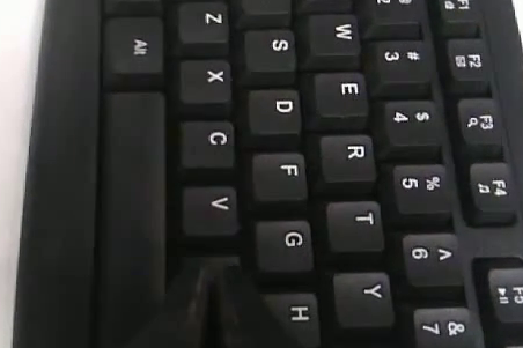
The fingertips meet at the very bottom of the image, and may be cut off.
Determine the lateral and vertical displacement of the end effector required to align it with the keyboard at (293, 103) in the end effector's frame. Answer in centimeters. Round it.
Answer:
right: 2; up: 4
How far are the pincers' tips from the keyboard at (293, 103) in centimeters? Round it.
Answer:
7
